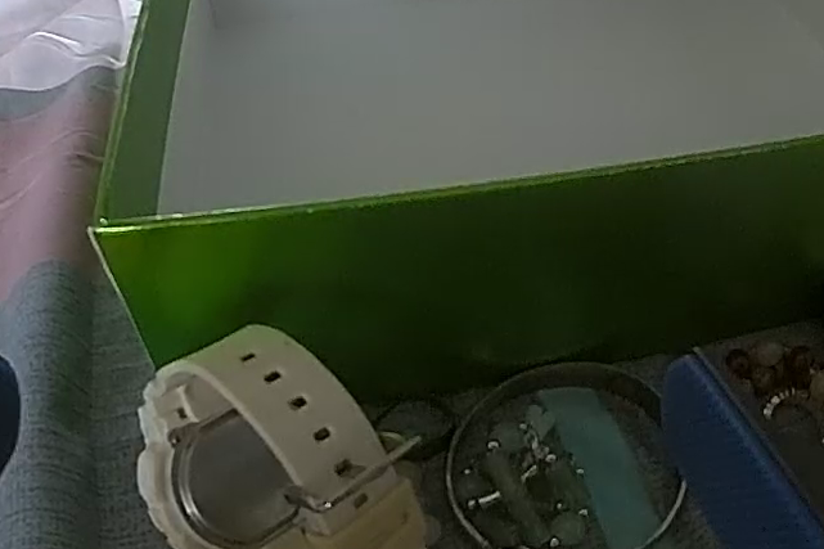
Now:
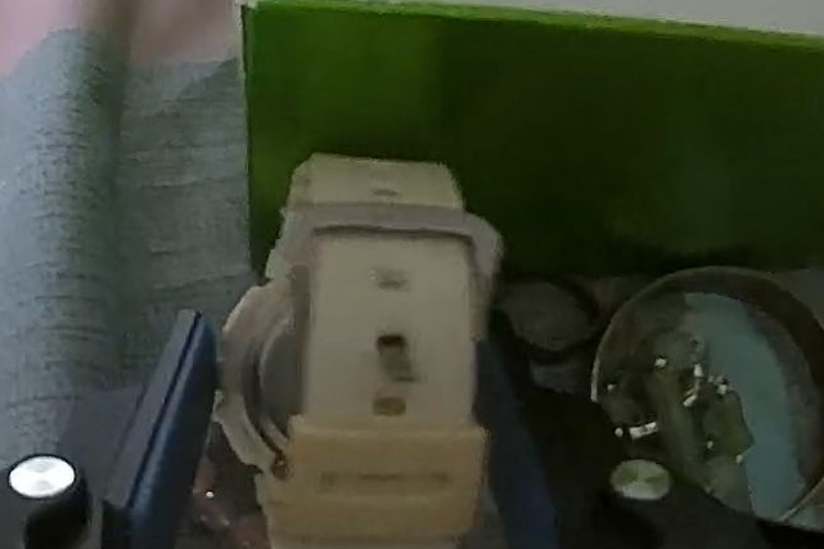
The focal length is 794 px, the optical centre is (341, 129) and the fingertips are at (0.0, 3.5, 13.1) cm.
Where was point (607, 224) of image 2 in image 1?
[465, 348]
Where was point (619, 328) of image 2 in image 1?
[473, 428]
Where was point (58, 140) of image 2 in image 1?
[39, 341]
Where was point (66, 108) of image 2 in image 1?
[44, 319]
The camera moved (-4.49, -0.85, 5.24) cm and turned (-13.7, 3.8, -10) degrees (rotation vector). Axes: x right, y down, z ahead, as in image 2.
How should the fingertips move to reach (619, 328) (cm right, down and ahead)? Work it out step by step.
Match in image 1: (473, 428)
Lens distortion: noticeable, but triangulation still works here
With the camera's turn undone = (473, 428) rotated by (13.7, -3.8, 10) degrees = (379, 238)
Shift in x = 379 - 619 = -240 px
Pixels from centre = 379 - 341 = 38 px
Depth = (focal length * move right - pixels from centre * move ahead) / shift = (794 * (-4.49) - 38 * 5.24) / (-240) = (-3565.06 - 199.12) / (-240) = -3764.18 / (-240) = 15.7 cm
Right of the camera: about 5.9 cm
Down from the camera: about 4.2 cm
From the fingertips = (right, down, depth) - fingertips = (5.9, 4.2, 15.7) - (0.0, 3.5, 13.1) = (5.9, 0.7, 2.6) cm
Between the fingers? no
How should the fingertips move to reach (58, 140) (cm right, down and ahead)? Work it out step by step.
Match in image 1: (39, 341)
Lens distortion: too large to triangulate
Depth by eye: about 15.0 cm
Right of the camera: about -5.6 cm
Down from the camera: about 0.2 cm
From the fingertips = (right, down, depth) - fingertips = (-5.6, 0.2, 15.0) - (0.0, 3.5, 13.1) = (-5.6, -3.3, 1.9) cm
Between the fingers? no
